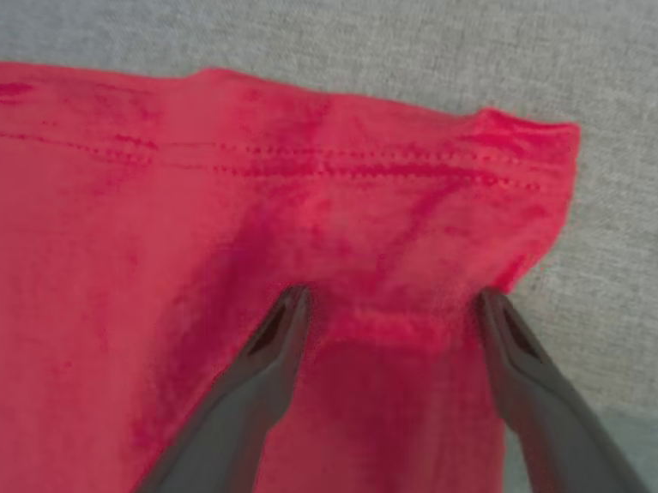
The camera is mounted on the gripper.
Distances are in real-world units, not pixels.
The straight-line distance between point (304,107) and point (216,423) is 9 cm.
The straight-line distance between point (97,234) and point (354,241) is 8 cm.
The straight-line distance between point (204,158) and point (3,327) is 8 cm.
